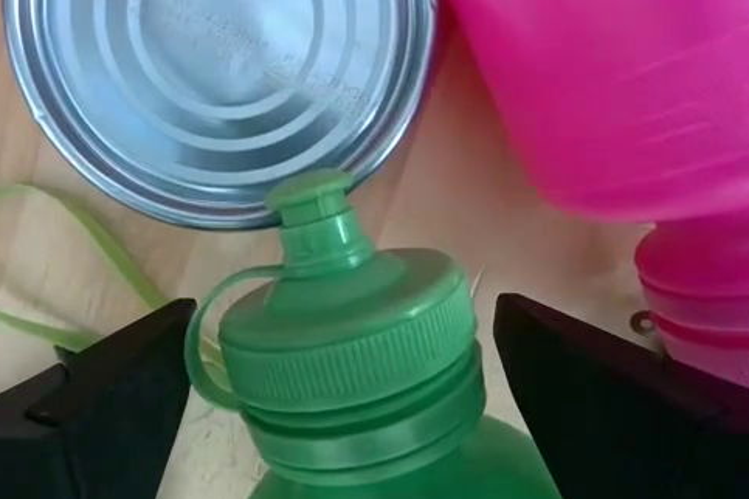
<question>Which lateral direction decreases the gripper's distance from the magenta bottle at (625, 89)?</question>
<answer>Right.</answer>
<question>how far and which way, in camera directions (left/right, up/down, forward/back), is the green bottle at (352, 343) from the magenta bottle at (625, 89)? Report lengths in cm.</question>
<answer>Left by 4.6 cm / down by 4.3 cm / forward by 0.1 cm.</answer>
